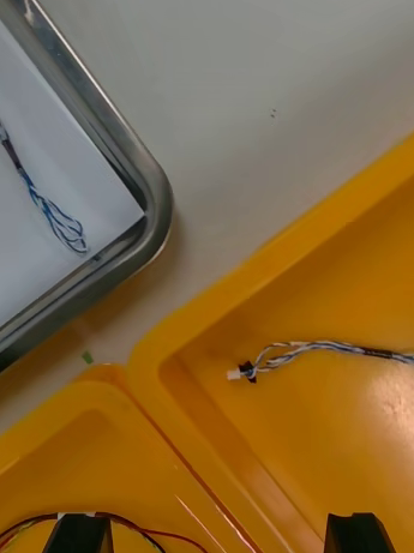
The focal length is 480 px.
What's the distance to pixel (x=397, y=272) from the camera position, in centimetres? 30.5
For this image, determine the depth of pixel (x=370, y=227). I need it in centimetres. 30.2
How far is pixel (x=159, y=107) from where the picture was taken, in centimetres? 29.2
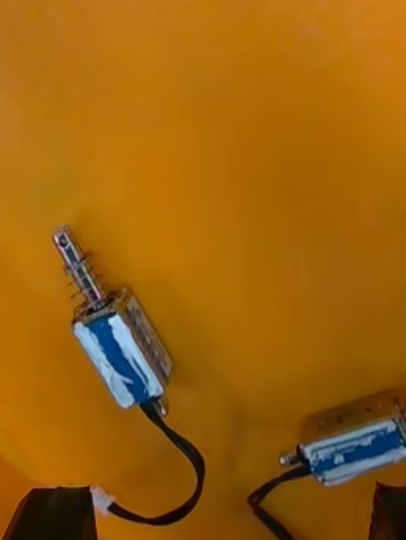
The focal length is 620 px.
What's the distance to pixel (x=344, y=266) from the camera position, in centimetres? 16.8
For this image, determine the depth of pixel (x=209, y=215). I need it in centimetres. 16.6
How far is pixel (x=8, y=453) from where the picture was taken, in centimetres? 20.9
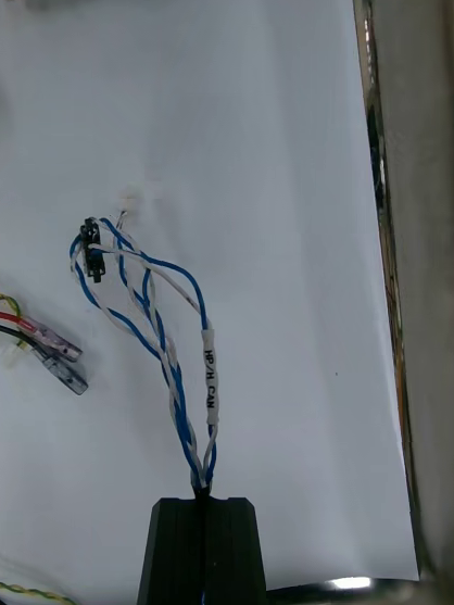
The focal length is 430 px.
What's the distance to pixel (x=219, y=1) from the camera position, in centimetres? 11.9
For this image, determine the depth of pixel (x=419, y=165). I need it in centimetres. 12.0
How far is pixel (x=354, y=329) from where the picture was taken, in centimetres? 14.9
